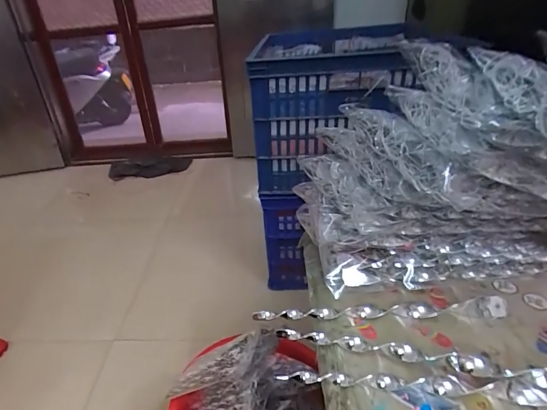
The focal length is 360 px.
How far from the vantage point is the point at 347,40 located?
2.148 metres

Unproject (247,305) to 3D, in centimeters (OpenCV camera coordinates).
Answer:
(-15.9, 59.0, 211.5)

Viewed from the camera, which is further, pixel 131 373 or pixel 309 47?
pixel 309 47

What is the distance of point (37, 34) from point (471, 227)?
2532mm

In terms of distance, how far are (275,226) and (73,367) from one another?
37.53 inches

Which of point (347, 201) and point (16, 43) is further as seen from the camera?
point (16, 43)

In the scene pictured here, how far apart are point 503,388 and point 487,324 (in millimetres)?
95

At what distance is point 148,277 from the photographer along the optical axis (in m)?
2.164

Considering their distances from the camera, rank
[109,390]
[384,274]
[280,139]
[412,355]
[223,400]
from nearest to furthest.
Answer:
[412,355] → [384,274] → [223,400] → [280,139] → [109,390]

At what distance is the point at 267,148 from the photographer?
1.271 metres

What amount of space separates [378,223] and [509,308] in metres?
0.181

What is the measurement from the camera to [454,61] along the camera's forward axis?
0.458 metres

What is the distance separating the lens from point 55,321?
80.85 inches

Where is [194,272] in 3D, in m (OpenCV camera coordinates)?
(-0.492, 0.416, 2.180)

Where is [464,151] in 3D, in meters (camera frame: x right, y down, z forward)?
(0.191, -0.054, 0.384)

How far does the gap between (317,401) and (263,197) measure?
26.04 inches

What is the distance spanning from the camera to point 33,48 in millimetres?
2119

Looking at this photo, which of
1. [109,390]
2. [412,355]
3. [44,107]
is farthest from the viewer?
[44,107]

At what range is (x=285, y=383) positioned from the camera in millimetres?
789

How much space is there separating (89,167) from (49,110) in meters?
0.473

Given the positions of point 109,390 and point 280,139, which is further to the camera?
point 109,390

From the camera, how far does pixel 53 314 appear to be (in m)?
2.053

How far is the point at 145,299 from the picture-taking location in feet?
7.088
